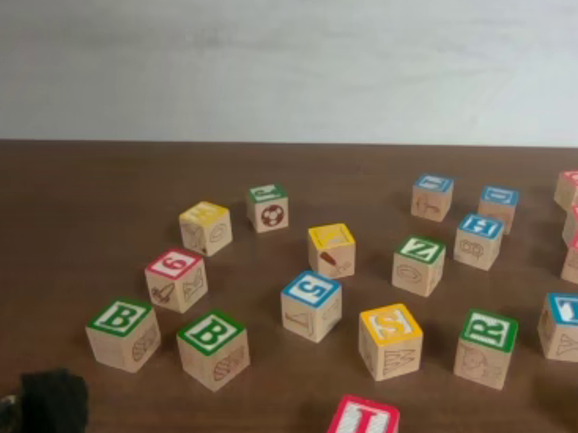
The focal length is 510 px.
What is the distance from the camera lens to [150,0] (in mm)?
570

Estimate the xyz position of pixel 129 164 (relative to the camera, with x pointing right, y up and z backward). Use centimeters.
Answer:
(-17.9, 5.9, -60.2)

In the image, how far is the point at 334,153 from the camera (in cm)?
60.5

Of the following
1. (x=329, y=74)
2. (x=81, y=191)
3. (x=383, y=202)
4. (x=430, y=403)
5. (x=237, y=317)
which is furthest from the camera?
(x=329, y=74)

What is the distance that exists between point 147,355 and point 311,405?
0.112m

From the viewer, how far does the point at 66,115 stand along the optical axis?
657mm

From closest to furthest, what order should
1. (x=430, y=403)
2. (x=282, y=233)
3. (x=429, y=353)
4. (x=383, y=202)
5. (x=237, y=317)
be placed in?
(x=430, y=403) → (x=429, y=353) → (x=237, y=317) → (x=282, y=233) → (x=383, y=202)

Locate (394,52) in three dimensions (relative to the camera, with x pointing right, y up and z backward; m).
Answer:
(0.119, 0.184, -0.565)

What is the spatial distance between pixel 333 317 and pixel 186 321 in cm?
10.2

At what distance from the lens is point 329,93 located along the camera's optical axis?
1.966ft

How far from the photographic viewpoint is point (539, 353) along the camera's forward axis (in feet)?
1.045

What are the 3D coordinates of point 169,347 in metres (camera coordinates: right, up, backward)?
(-0.077, -0.086, -0.345)

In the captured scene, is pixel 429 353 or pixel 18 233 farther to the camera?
pixel 18 233

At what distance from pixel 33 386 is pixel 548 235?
0.440 meters

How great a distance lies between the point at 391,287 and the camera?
1.259 ft

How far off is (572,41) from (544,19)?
43mm

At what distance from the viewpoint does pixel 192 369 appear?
1.036 feet

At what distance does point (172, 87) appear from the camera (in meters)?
0.620

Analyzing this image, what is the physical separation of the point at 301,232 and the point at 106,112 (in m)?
0.333

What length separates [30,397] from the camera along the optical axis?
0.088 metres

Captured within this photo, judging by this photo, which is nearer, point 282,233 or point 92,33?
point 282,233

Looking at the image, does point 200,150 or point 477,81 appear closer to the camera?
point 477,81

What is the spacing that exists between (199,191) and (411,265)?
0.255 meters
